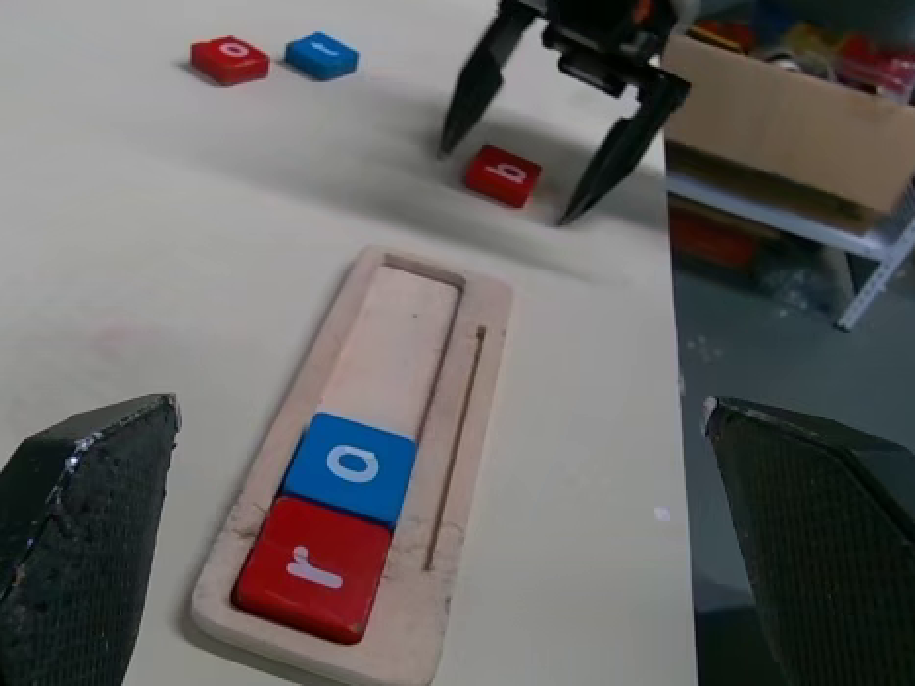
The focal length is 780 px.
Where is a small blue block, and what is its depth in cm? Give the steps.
Location: (353, 467)
Edge pixels: (298, 450), (406, 485)
Size in the image = sqrt((406 - 298)^2 + (485 - 450)^2) = 114 px
Physical size ≈ 3.2 cm
Depth = focal length * physical size / size in the image = 780 * 3.2 / 114 = 21.9 cm
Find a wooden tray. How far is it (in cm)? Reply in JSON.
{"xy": [404, 353], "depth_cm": 27.0}
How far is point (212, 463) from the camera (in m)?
0.222
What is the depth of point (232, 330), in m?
0.265
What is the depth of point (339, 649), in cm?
18.2
